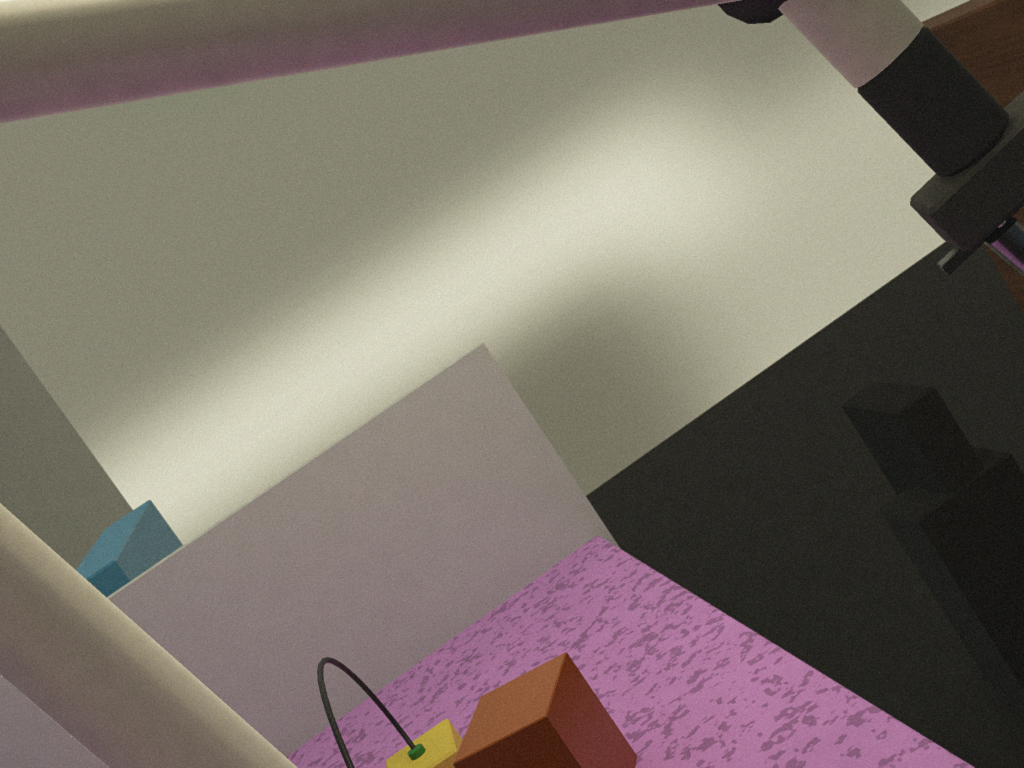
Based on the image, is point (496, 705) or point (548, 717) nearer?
point (548, 717)

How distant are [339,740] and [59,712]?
30.3cm

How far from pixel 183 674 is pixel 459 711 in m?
0.665

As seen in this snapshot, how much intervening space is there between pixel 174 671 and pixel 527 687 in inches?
14.96

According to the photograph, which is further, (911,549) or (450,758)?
(911,549)

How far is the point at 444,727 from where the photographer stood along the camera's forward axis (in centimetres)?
100.3

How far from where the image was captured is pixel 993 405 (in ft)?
11.857

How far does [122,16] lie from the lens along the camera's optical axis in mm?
495

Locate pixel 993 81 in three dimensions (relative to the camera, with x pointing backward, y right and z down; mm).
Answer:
(-1941, 665, -418)

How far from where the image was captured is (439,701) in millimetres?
1180

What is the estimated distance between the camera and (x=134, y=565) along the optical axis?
243.5cm

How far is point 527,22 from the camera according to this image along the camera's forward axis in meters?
0.572

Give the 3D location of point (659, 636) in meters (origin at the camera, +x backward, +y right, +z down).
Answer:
(-1.016, 0.107, 0.183)

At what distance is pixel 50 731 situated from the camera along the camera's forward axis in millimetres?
1260

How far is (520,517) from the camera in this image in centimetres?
133.0

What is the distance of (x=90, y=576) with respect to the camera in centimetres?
230.5

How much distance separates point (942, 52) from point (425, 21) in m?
0.245

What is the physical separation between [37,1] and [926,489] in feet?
6.552

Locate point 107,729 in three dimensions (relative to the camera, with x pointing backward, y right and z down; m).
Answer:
(-0.468, -0.135, 0.115)

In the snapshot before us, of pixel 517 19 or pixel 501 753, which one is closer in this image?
pixel 517 19

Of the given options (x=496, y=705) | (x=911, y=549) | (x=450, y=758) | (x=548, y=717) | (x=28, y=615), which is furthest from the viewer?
(x=911, y=549)

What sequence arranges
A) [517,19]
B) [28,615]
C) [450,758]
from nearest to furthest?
[28,615] < [517,19] < [450,758]

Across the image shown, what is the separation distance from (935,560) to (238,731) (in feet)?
6.270
